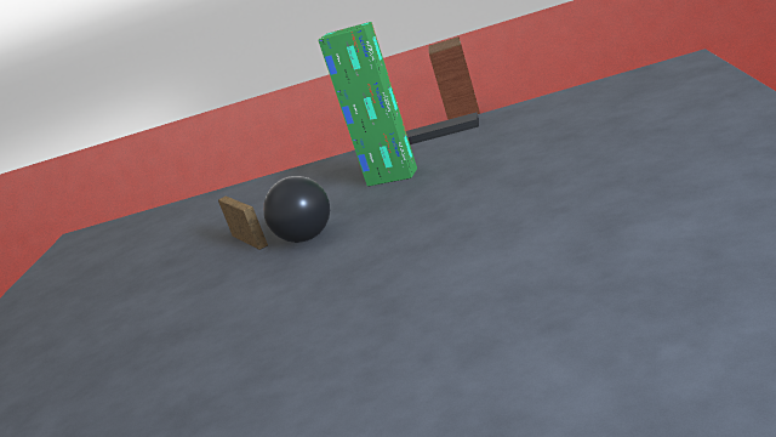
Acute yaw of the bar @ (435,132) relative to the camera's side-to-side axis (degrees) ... 7
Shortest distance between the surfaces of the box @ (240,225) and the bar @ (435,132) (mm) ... 250
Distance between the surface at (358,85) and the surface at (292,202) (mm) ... 177
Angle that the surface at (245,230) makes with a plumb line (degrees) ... 1
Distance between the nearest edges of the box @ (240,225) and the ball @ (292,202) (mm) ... 14
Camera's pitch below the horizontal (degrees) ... 20
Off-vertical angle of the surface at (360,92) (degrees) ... 0
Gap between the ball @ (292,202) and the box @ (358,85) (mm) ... 97
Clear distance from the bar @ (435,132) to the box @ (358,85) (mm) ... 100
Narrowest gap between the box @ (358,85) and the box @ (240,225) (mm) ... 150
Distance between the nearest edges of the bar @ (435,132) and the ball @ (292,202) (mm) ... 225
